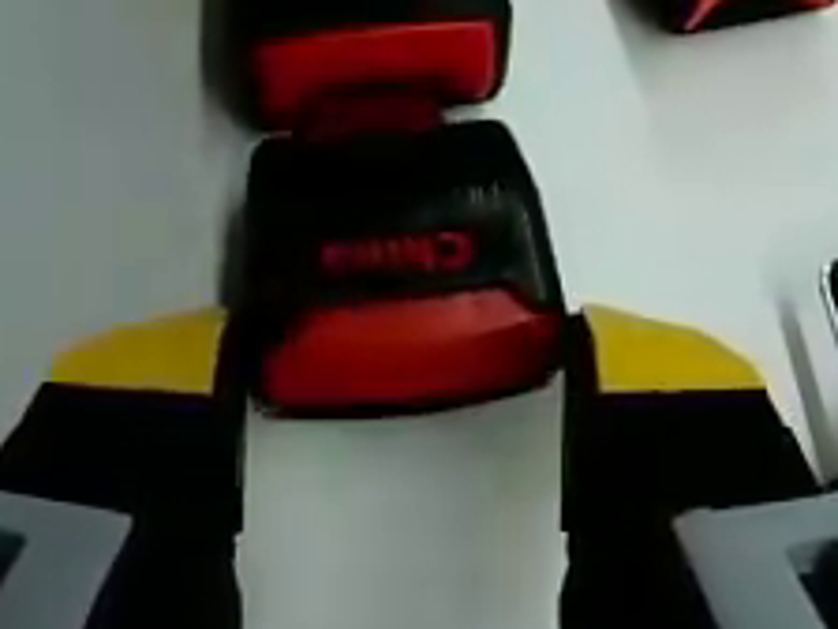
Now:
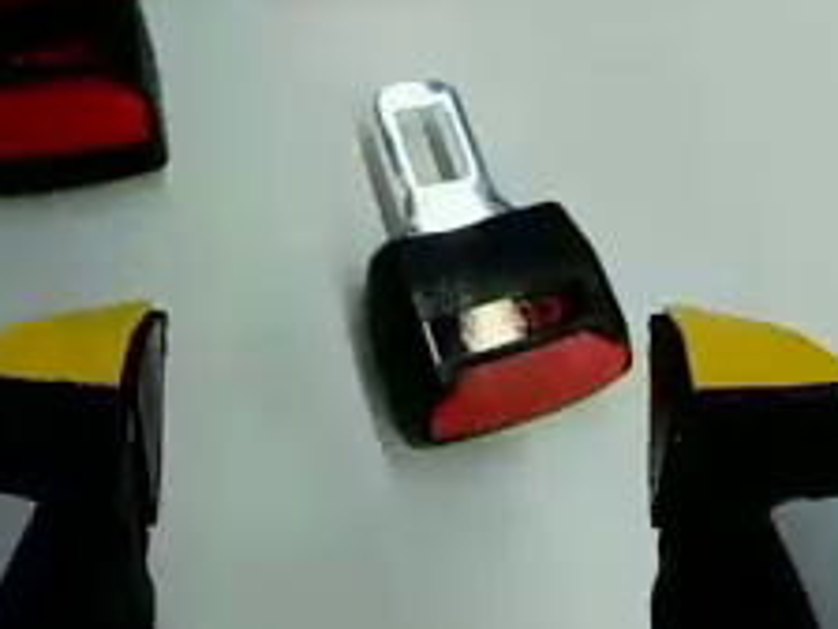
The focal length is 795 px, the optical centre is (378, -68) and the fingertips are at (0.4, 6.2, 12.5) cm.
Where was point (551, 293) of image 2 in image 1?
out of view
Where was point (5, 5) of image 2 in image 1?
[309, 126]
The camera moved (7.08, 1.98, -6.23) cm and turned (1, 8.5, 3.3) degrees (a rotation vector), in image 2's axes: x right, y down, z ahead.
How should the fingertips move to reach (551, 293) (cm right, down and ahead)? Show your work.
Same point in image 1: out of view, so can't triangulate
Depth by eye ≈ 15.6 cm
Right of the camera ≈ 3.7 cm
Down from the camera ≈ 7.8 cm
Offset = (right, down, depth) - fingertips = (3.7, 7.8, 15.6) - (0.4, 6.2, 12.5) = (3.3, 1.6, 3.1) cm
Between the fingers? no
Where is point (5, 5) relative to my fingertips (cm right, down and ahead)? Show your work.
Same point in image 1: (309, 126)
Lens distortion: too large to triangulate
Depth by eye ≈ 19.9 cm
Right of the camera ≈ -10.1 cm
Down from the camera ≈ 2.0 cm
Offset = (right, down, depth) - fingertips = (-10.1, 2.0, 19.9) - (0.4, 6.2, 12.5) = (-10.5, -4.2, 7.4) cm
Between the fingers? no
